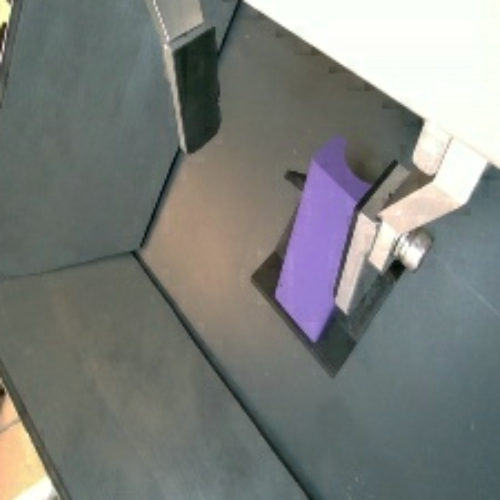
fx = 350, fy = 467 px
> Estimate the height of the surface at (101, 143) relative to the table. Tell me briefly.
The surface at (101, 143) is 6.6 centimeters above the table.
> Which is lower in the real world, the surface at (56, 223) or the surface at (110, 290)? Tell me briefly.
The one that's lower is the surface at (110, 290).
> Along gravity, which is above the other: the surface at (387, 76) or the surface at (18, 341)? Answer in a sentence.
Of the surface at (387, 76) and the surface at (18, 341), the surface at (387, 76) is higher.
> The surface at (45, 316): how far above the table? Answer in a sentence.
Relative to the table, the height of the surface at (45, 316) is 9.7 centimeters.
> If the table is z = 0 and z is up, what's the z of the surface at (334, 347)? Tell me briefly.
The surface at (334, 347) is 2.3 centimeters above the table.
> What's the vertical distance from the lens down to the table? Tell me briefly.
The camera is 37.2 centimeters above the table.
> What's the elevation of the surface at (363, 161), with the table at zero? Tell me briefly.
The surface at (363, 161) is 0.0 centimeters above the table.
